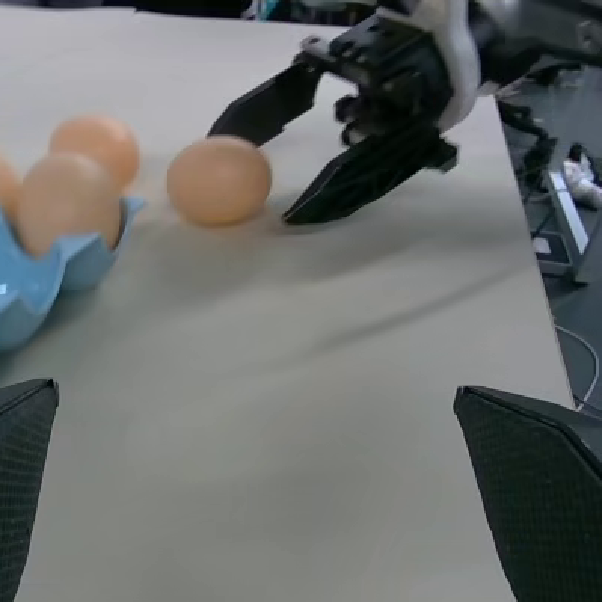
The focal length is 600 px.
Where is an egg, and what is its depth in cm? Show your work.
Location: (221, 177)
Endpoints: (168, 181), (270, 181)
Size in the image = 270 - 168 = 102 px
True size ≈ 5.1 cm
Depth = focal length × true size / size in the image = 600 × 5.1 / 102 = 30.0 cm
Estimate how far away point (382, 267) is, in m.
0.271
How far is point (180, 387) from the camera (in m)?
0.207
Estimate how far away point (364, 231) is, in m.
0.296
